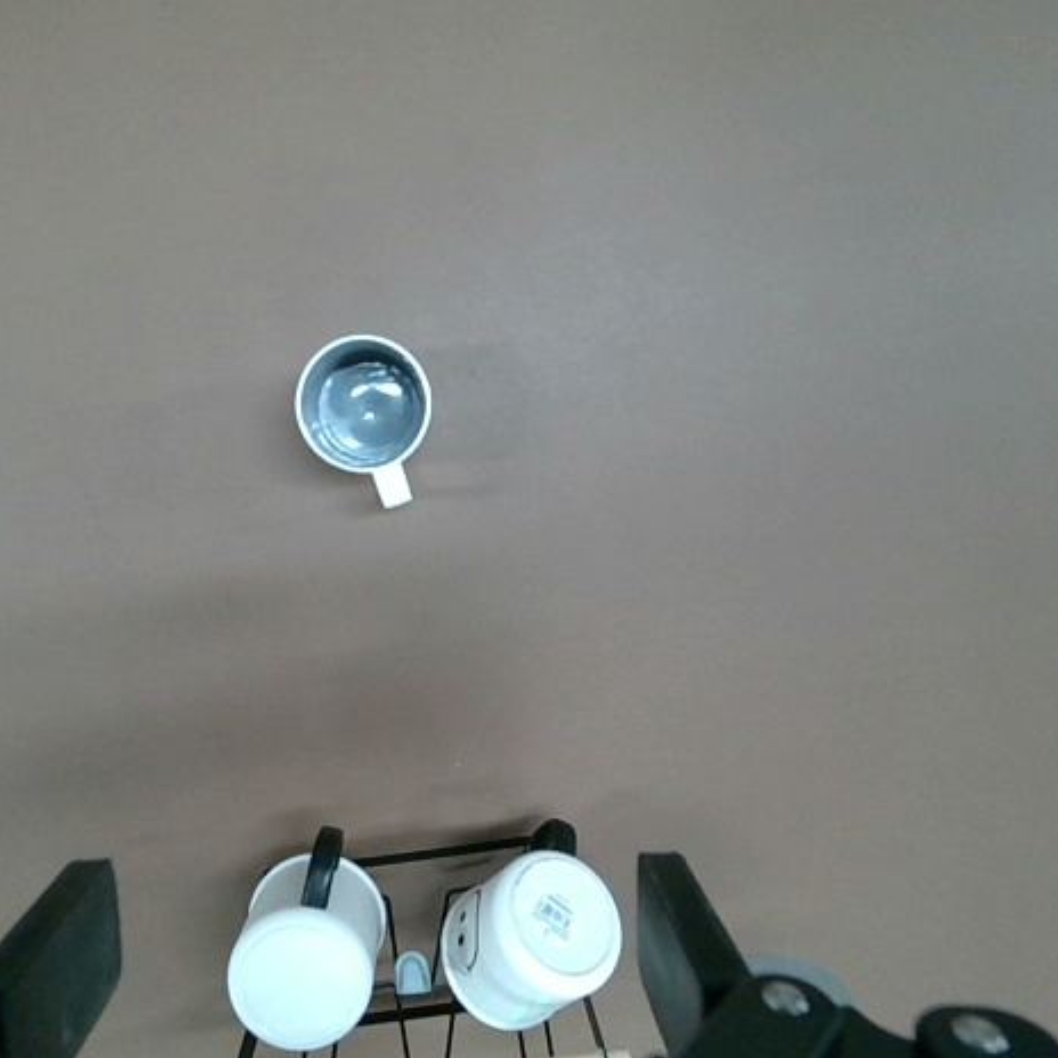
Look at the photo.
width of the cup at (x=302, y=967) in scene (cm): 8
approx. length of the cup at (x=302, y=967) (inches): 5
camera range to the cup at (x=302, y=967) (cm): 52
